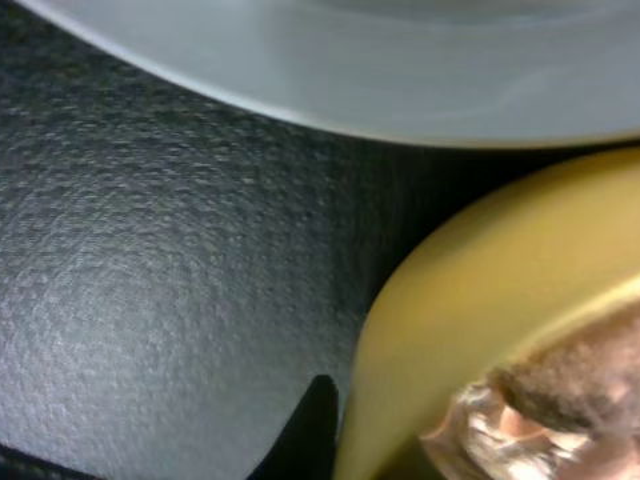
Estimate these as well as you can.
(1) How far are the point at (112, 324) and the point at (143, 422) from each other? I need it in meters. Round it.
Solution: I get 0.04 meters.
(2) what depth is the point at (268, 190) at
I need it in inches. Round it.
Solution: About 3 inches from the camera.
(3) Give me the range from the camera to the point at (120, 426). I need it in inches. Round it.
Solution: Maybe 5 inches.
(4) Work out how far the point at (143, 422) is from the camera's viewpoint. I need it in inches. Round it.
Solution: It's 5 inches away.
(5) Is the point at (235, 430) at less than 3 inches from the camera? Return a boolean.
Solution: False
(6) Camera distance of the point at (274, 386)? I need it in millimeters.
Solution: 114 millimeters or so.
